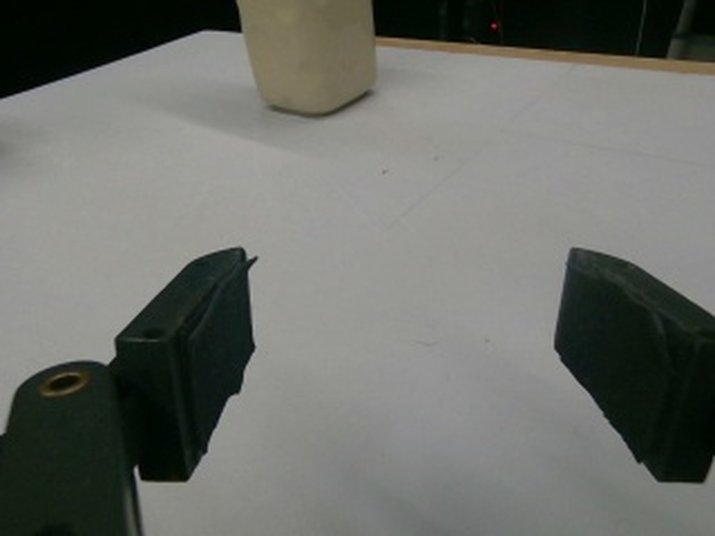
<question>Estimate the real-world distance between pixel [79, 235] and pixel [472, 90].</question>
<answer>11.7 inches</answer>
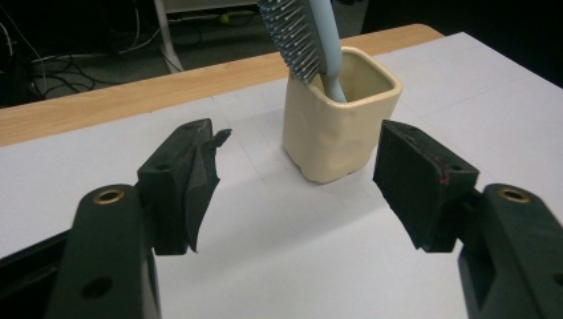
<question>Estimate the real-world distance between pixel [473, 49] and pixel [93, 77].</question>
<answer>64.2 inches</answer>
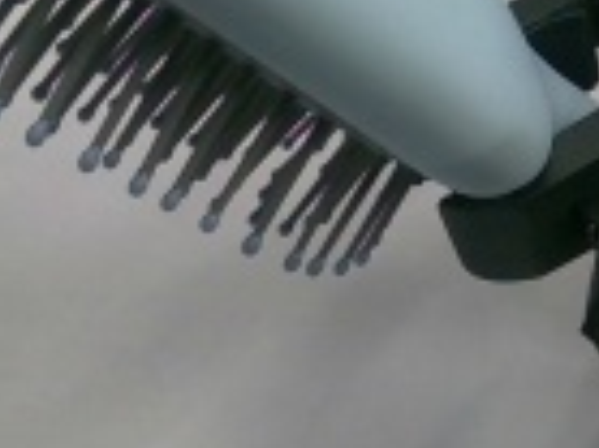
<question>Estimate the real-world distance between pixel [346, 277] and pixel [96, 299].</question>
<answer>2.6 inches</answer>
